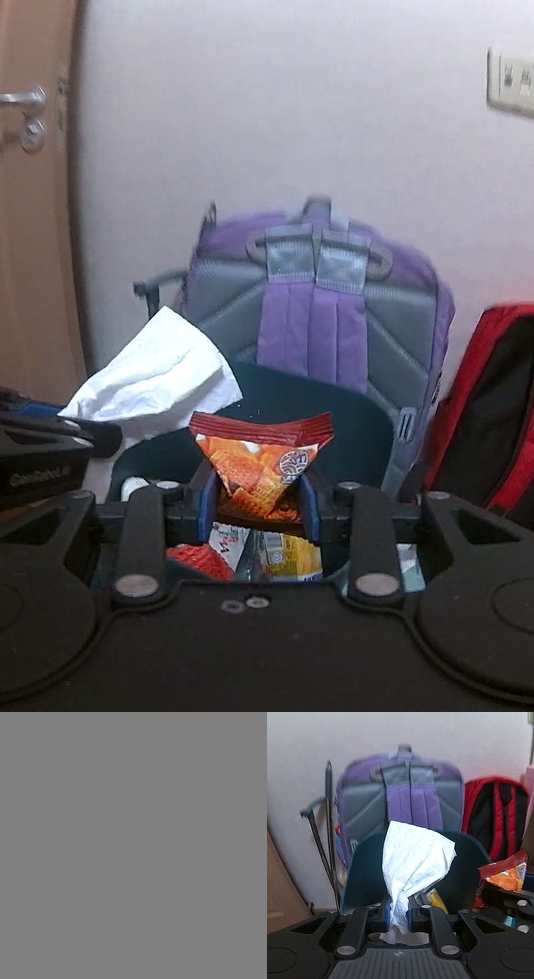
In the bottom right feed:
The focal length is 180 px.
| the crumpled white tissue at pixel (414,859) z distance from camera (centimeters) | 15.2 |
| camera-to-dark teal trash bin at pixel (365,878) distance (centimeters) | 32.5 |
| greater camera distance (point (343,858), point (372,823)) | point (343,858) |
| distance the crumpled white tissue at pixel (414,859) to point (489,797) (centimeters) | 47.7 |
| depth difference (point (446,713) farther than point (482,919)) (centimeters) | 32.8 |
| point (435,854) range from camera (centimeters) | 15.6 |
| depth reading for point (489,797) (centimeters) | 50.4 |
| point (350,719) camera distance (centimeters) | 40.0 |
